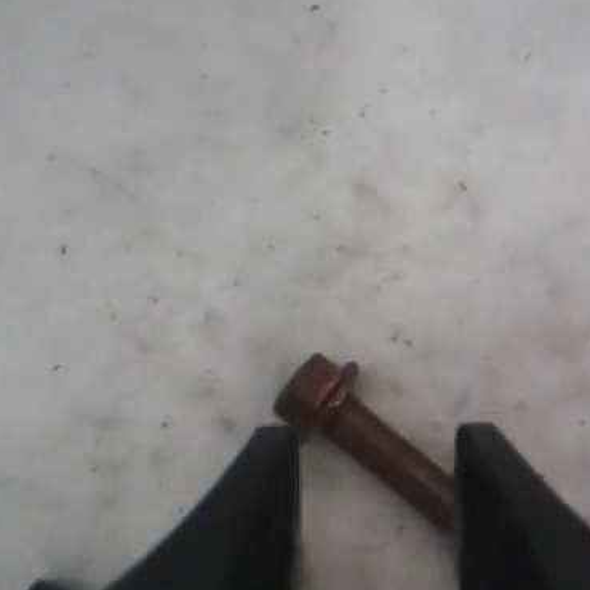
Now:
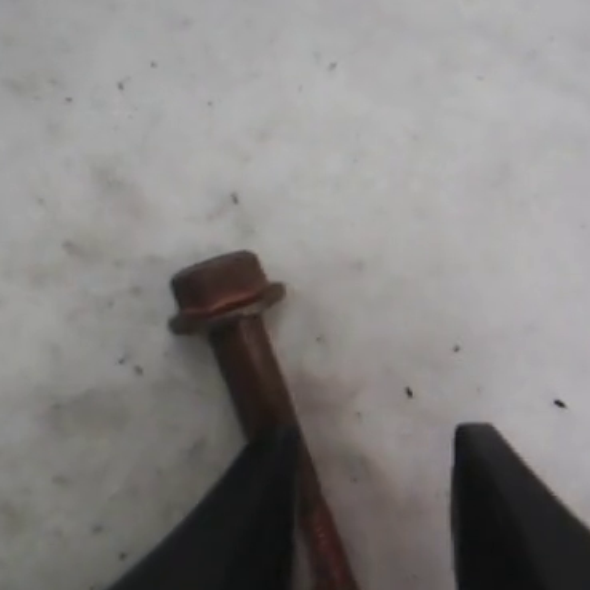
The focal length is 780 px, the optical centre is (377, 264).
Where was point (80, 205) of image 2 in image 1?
[346, 213]
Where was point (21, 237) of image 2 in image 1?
[307, 245]
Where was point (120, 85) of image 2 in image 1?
[362, 113]
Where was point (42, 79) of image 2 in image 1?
[304, 120]
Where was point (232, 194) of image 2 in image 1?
[461, 183]
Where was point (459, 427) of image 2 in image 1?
on the gripper
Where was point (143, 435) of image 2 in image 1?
[422, 391]
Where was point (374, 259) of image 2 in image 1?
[588, 217]
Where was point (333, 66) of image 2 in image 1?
[527, 63]
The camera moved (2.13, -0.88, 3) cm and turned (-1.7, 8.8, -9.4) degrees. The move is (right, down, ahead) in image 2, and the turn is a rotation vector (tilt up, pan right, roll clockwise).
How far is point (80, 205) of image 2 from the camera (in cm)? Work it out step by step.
Same point in image 1: (346, 213)
Lens distortion: small
With the camera's turn undone = (346, 213) rotated by (1.7, -8.8, 9.4) degrees = (236, 174)
Disparity in x = 236 − 80 = 156 px
Pixels from centre = 236 − 377 = -141 px
Depth = (focal length × move right − pixels from centre × move ahead) ÷ disparity = (780 × 2.13 − (-141) × 3) ÷ 156 = (1661.4 − (-423)) ÷ 156 = 2084.4 ÷ 156 = 13.4 cm
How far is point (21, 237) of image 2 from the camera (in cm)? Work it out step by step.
Same point in image 1: (307, 245)
Lens distortion: small
With the camera's turn undone = (307, 245) rotated by (1.7, -8.8, 9.4) degrees = (190, 200)
Disparity in x = 190 − 21 = 169 px
Pixels from centre = 190 − 377 = -187 px
Depth = (focal length × move right − pixels from centre × move ahead) ÷ disparity = (780 × 2.13 − (-187) × 3) ÷ 169 = (1661.4 − (-561)) ÷ 169 = 2222.4 ÷ 169 = 13.2 cm
